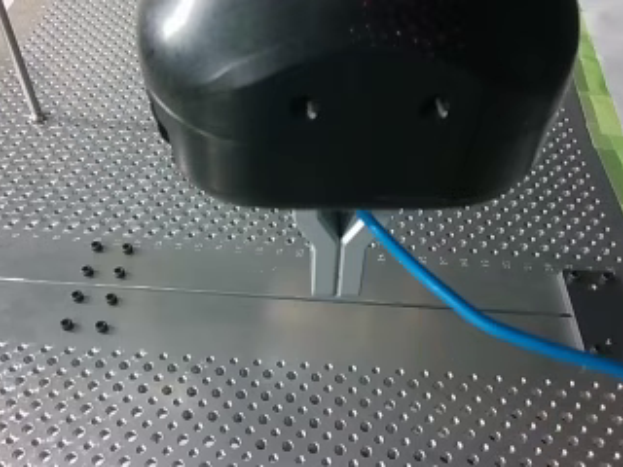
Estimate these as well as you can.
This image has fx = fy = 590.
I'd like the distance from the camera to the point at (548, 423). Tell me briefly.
Roughly 0.470 m.

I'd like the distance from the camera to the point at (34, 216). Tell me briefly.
Roughly 0.594 m.

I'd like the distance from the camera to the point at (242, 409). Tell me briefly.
Roughly 0.464 m.

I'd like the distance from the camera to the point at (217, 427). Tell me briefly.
Roughly 0.453 m.

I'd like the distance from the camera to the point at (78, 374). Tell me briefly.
Roughly 0.478 m.

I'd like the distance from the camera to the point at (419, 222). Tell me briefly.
Roughly 0.611 m.

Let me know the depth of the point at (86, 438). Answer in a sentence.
It's about 0.442 m away.

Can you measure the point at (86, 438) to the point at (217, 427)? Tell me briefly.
Roughly 0.099 m in a straight line.

